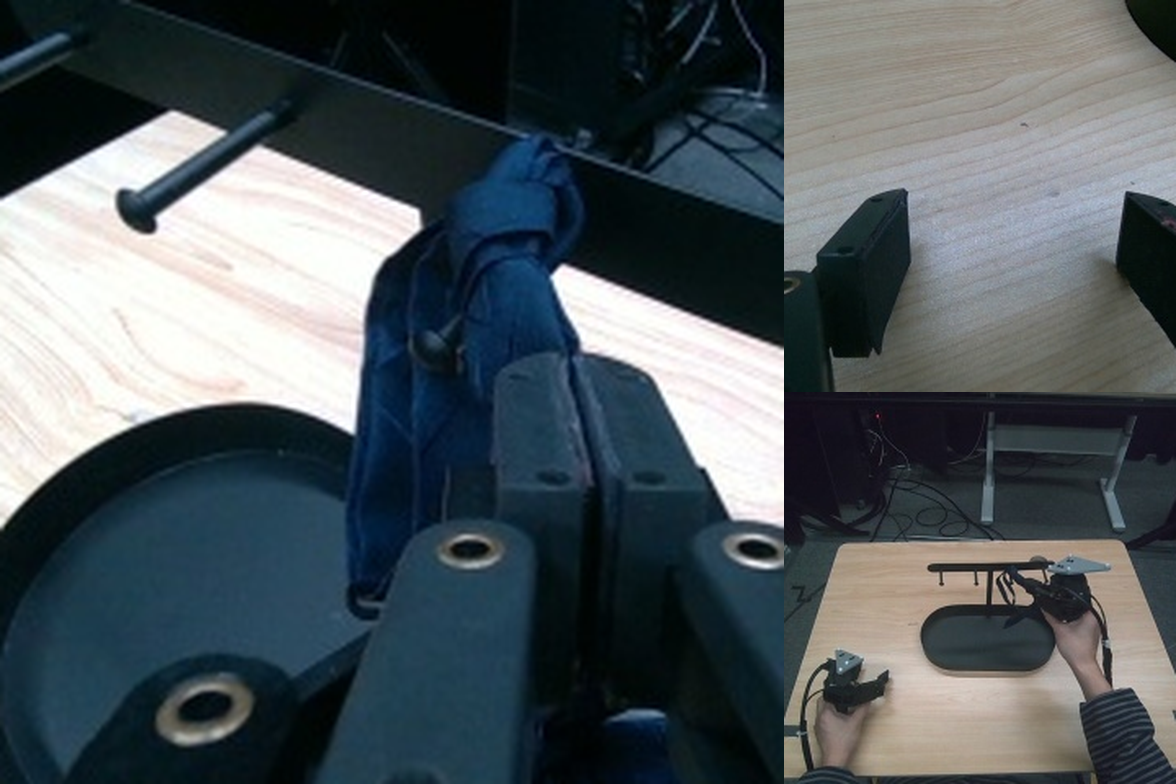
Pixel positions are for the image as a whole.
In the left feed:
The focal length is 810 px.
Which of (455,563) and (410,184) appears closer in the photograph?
(455,563)

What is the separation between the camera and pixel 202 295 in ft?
1.435

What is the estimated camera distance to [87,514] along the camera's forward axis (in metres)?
0.339

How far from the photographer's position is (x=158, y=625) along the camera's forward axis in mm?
302

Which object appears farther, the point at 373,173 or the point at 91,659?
the point at 91,659

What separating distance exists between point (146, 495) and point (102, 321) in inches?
5.02

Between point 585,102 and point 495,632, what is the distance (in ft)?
4.999

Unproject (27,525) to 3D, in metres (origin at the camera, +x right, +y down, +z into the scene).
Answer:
(-0.132, 0.049, 0.316)

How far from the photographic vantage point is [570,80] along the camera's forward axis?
139.8 centimetres

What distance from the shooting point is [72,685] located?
0.954 ft

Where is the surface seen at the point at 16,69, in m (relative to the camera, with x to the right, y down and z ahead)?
(-0.082, -0.072, 0.191)

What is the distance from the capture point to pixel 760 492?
30.3 centimetres

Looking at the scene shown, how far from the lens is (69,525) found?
1.093ft

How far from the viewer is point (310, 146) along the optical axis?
0.570 feet

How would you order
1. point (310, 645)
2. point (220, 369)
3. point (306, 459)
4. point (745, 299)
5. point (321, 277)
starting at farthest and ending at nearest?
point (321, 277), point (220, 369), point (306, 459), point (310, 645), point (745, 299)

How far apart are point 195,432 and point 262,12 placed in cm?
104.0

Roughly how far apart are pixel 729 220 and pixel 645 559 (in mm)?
66
